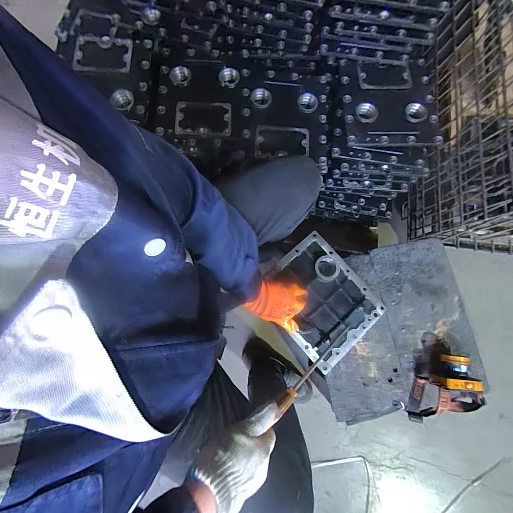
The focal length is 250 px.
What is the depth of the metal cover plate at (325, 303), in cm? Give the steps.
Endpoints: (280, 258), (358, 341)
Real size ≈ 26.2 cm
Size in the image = sqrt((358 - 280)^2 + (341 - 258)^2) = 114 px
Distance = focal length * real size / size in the image = 250 * 26.2 / 114 = 57.5 cm
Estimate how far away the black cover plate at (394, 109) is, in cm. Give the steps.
Endpoints: (338, 109), (435, 108)
Real size ≈ 22.9 cm
Size in the image = sqrt((435 - 338)^2 + (109 - 108)^2) = 97 px
Distance = focal length * real size / size in the image = 250 * 22.9 / 97 = 59.0 cm
